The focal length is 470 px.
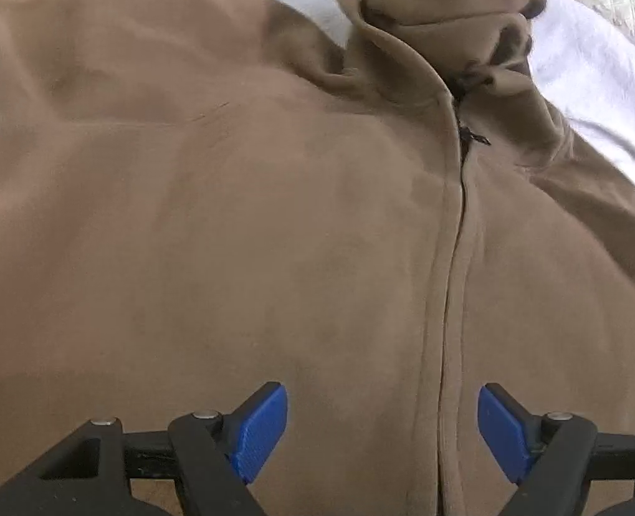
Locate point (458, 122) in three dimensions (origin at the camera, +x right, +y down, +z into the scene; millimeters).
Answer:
(118, -118, 376)

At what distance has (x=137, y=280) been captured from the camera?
0.224m

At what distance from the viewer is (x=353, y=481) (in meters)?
0.182

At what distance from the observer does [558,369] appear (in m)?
0.248

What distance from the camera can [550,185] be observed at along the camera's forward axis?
1.293 feet

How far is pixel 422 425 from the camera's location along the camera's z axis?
0.203 metres

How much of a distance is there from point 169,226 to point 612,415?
0.930 feet

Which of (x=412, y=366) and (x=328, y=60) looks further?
(x=328, y=60)

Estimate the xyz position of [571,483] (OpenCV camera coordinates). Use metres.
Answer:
(0.042, 0.038, 0.064)

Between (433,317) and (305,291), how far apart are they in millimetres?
71

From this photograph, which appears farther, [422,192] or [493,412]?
[422,192]

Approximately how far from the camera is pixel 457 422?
211 mm

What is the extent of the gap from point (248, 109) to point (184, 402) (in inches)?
8.62

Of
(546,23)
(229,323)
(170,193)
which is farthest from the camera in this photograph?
(546,23)

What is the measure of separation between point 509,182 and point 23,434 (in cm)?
38.1

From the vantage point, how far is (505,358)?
0.245 meters

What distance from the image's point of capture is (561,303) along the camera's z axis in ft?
0.931

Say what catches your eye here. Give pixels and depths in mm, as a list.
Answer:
- large brown zip-up hoodie (235, 241): 254 mm
- zipper (457, 241): 293 mm
